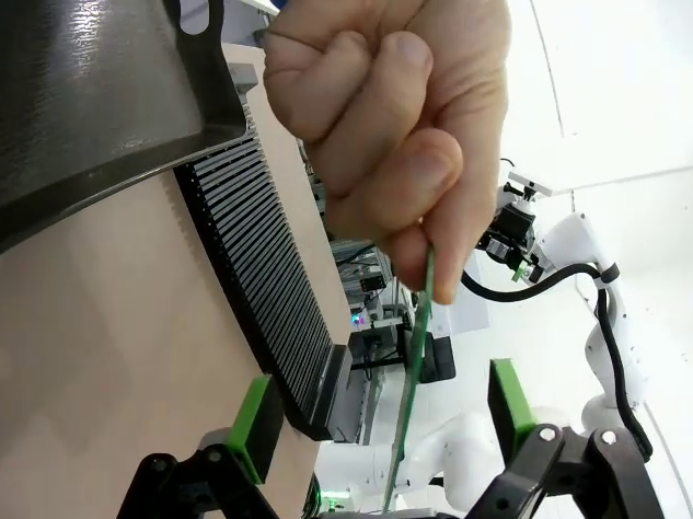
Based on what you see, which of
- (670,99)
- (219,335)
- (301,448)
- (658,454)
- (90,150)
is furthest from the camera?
(670,99)

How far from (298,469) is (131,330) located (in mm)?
319

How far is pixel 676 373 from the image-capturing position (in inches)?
108.12

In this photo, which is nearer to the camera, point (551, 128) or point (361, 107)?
point (361, 107)

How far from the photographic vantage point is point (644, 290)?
3832 millimetres

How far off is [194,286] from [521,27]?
13.356ft

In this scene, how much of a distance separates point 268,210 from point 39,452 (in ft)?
1.31

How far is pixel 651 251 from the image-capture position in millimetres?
4017

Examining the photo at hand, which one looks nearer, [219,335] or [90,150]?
[90,150]

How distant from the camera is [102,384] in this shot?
0.759ft

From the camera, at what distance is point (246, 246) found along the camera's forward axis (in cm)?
43.7

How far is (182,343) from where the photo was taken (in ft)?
1.08

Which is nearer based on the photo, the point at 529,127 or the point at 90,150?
the point at 90,150

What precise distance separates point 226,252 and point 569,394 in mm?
3774

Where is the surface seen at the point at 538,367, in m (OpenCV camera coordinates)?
(1.921, 1.074, 3.565)

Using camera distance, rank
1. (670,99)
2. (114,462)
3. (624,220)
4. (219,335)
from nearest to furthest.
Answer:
1. (114,462)
2. (219,335)
3. (670,99)
4. (624,220)

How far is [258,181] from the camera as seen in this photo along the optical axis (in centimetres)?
49.7

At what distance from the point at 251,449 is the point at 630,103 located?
15.669 feet

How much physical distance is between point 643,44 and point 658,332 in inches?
122.06

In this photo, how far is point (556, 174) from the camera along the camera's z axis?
12.554 ft

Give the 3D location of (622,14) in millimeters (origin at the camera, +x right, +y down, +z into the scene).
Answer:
(2872, -2570, 2830)

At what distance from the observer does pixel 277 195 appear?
55.0cm

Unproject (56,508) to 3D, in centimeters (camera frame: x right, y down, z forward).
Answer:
(-17.7, 15.1, 15.9)
